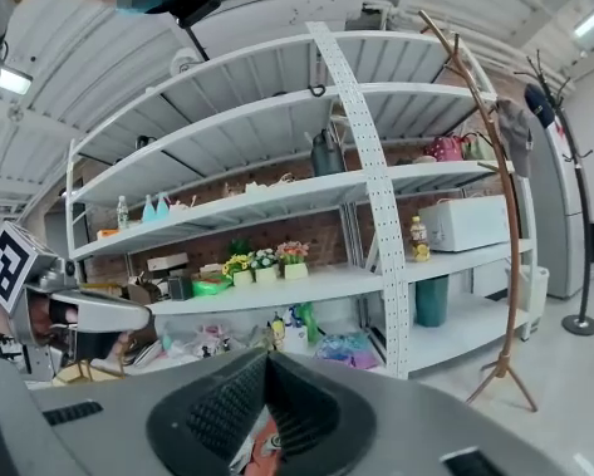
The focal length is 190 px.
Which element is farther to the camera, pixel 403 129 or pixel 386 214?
pixel 403 129

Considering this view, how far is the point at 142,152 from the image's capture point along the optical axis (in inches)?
31.41

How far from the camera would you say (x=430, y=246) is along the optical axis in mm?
1008

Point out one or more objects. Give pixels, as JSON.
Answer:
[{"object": "red vacuum", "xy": [258, 472]}]

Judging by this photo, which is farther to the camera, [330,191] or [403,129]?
[403,129]

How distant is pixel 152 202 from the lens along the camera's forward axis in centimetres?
143.7

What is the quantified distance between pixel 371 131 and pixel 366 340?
990 millimetres

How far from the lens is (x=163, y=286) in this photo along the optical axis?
3.022ft

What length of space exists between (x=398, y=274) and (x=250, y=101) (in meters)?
1.43

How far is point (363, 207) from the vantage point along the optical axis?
1.37 m

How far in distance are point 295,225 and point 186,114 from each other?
3.785ft

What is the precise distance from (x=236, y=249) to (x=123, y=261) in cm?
144.2

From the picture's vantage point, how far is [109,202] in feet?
3.81

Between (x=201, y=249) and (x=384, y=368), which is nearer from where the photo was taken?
(x=384, y=368)

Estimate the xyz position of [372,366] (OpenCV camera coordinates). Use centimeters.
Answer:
(35.7, 56.7, 73.4)

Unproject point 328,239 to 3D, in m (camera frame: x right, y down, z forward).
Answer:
(0.229, 0.008, 1.398)

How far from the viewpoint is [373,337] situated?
111.4 centimetres

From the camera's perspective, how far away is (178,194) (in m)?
1.45
